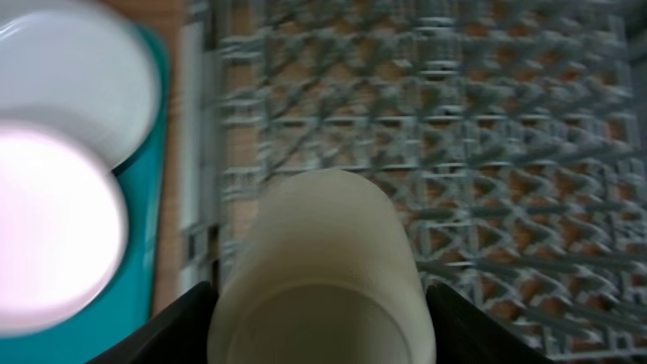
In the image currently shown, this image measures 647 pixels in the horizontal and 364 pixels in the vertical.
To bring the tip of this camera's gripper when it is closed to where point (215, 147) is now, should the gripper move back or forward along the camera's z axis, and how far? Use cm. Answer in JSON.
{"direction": "forward", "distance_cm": 19.9}

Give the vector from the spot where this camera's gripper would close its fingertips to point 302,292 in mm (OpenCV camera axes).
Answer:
(-4, -9, -19)

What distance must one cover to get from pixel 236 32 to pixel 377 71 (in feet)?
0.51

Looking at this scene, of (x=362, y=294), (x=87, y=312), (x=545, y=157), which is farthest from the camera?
(x=545, y=157)

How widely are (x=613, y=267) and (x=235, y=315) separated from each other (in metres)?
0.44

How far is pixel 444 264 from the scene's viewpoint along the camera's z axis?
33.6 centimetres

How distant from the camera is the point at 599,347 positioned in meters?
0.34

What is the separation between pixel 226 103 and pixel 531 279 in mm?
366

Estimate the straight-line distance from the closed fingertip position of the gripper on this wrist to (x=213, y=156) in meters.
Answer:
0.22

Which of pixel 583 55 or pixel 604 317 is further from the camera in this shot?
pixel 583 55

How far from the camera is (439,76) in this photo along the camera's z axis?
362 millimetres

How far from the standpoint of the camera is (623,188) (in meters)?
0.37

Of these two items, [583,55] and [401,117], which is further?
[583,55]

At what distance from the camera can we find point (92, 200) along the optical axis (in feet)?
1.05

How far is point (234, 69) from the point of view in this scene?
0.34 meters

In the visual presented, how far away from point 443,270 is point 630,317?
8.27 inches

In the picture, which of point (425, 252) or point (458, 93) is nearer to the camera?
point (425, 252)

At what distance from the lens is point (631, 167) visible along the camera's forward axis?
1.221 ft

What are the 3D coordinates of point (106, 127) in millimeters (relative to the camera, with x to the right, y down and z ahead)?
(-220, -54, 334)

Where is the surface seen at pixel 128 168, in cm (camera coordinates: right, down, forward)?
(-19.7, -1.3, 33.5)

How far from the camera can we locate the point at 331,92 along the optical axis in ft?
1.15

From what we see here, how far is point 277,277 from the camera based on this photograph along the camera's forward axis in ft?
0.25

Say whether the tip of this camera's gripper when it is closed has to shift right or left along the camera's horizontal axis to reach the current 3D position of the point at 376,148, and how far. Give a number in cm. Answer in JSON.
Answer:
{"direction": "right", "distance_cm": 5.9}

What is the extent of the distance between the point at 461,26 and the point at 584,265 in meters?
0.30

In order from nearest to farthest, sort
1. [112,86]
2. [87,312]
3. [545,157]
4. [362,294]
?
[362,294], [87,312], [112,86], [545,157]

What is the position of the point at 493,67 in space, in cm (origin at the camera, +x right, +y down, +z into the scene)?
(19.7, -12.9, 37.1)

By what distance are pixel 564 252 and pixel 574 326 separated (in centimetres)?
7.6
